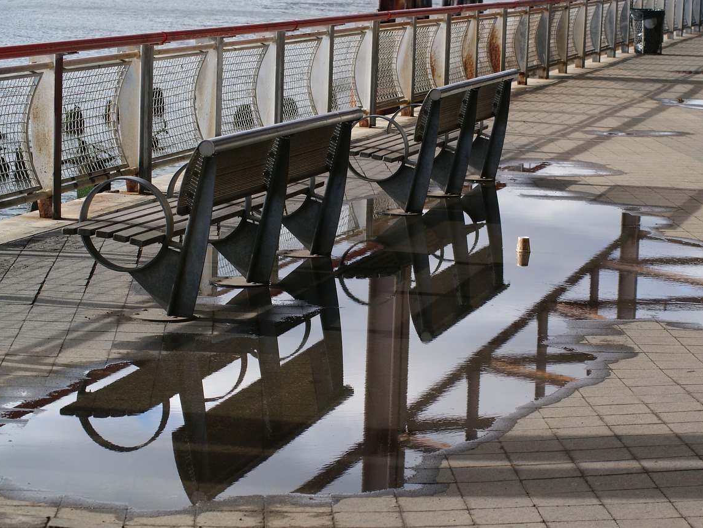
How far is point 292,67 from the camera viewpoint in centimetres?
2302

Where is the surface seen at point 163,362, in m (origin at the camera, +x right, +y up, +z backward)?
(-0.89, -0.46, -9.64)

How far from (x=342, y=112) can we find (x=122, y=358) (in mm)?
3635

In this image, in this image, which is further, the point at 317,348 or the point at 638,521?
the point at 317,348

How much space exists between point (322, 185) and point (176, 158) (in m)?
2.01

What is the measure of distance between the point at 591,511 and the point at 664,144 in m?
18.3

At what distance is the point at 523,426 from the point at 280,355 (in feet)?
6.40

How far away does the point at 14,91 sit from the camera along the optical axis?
14.9m

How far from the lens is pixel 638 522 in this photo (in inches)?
265

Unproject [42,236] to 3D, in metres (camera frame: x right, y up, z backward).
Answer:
(-2.15, 0.19, -14.27)

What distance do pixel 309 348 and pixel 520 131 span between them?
1682 cm

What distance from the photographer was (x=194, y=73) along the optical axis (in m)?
19.1

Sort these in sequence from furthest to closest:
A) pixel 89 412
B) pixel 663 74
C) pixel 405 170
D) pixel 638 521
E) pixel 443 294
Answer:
pixel 663 74, pixel 405 170, pixel 443 294, pixel 89 412, pixel 638 521

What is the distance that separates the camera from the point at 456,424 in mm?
8392

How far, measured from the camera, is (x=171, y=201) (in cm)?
1286

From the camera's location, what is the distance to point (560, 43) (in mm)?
42514

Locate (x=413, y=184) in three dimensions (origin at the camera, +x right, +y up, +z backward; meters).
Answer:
(0.50, 0.64, -16.48)

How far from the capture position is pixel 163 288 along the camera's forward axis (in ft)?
36.1

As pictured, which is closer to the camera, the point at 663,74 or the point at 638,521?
the point at 638,521

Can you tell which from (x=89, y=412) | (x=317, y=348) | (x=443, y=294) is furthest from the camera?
(x=443, y=294)

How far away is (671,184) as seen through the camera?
1959cm

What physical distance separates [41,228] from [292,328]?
4342 millimetres

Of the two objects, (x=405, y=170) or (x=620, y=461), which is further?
(x=405, y=170)
